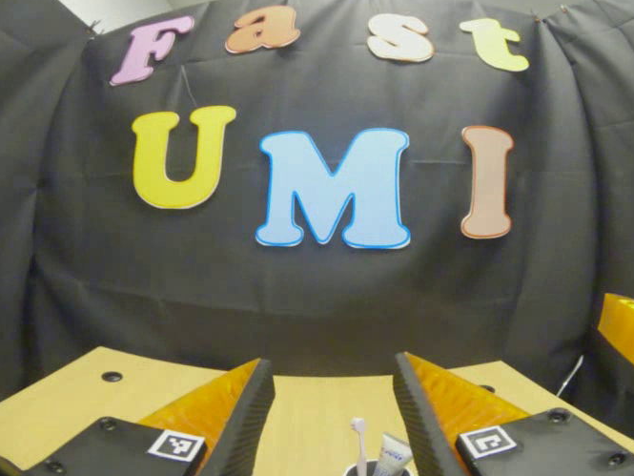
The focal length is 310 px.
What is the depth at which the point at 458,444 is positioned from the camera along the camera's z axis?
5.9 cm

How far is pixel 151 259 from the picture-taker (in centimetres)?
67.2

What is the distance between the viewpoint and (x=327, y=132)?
2.045ft

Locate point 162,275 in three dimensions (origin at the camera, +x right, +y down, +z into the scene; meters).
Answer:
(-0.378, 0.103, 0.672)

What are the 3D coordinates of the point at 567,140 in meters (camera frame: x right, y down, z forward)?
(0.614, -0.274, 0.525)

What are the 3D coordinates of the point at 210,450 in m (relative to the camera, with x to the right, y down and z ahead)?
(-0.033, 0.071, 0.064)

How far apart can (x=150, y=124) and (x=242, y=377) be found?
767 mm

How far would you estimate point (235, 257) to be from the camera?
0.67 m

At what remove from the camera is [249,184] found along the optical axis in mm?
656

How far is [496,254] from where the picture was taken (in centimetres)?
63.8

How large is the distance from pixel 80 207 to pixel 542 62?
1.37 metres

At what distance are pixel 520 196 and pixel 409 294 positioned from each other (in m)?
0.38

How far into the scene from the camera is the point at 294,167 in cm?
62.9

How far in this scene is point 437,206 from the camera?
24.86 inches

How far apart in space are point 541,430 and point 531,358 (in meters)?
0.81

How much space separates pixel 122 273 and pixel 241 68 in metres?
0.66

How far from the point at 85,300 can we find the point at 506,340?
3.816 feet

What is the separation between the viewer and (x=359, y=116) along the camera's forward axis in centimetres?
62.0
